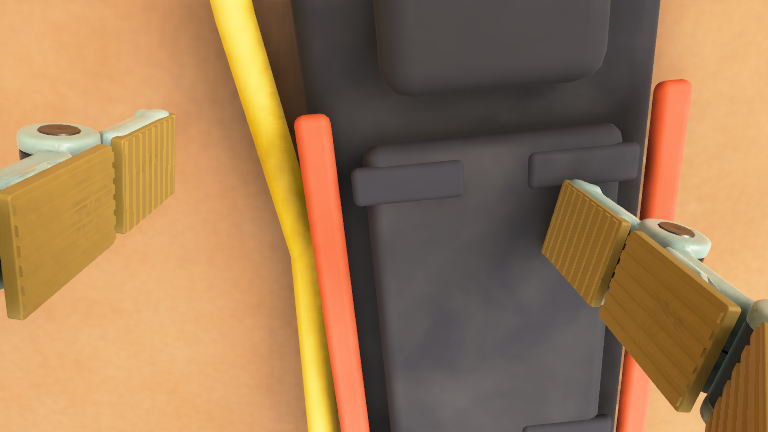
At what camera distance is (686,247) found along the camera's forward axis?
15.5cm

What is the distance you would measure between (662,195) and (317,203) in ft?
0.463

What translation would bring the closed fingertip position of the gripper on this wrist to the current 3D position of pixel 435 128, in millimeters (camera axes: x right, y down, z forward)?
(25, -27, 16)

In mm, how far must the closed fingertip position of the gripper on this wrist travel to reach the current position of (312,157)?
27

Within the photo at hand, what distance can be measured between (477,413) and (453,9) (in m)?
0.184

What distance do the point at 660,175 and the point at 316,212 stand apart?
140 mm

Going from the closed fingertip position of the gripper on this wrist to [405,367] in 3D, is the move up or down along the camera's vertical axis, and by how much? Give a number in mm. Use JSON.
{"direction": "down", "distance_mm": 79}

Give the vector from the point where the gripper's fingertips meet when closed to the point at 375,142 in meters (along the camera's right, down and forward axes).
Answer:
(0.000, -0.022, 0.017)

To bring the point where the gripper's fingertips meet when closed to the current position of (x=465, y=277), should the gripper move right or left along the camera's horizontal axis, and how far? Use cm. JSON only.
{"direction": "right", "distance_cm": 3.9}

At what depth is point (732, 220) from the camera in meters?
0.273

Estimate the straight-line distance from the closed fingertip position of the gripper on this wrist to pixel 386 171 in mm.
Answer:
10

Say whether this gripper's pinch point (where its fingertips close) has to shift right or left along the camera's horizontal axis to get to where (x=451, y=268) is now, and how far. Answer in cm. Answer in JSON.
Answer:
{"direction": "right", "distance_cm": 3.3}

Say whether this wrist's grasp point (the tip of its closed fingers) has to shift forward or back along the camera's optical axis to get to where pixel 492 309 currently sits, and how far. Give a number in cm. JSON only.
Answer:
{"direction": "forward", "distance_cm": 3.0}

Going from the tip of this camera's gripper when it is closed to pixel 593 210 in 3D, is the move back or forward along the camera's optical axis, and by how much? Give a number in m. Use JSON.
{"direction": "back", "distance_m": 0.019}

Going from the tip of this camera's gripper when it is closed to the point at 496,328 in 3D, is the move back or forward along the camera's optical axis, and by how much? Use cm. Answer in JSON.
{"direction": "forward", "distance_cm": 3.4}

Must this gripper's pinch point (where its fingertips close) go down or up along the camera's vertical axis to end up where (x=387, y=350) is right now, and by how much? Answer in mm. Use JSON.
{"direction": "down", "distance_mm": 71}

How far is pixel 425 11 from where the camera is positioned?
0.176m

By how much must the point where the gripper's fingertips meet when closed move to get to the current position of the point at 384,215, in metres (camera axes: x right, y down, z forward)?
(0.004, 0.009, 0.011)

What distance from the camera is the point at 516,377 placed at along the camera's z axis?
245 mm

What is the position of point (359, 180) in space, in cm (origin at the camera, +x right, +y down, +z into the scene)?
(-1.0, -1.4, 20.2)
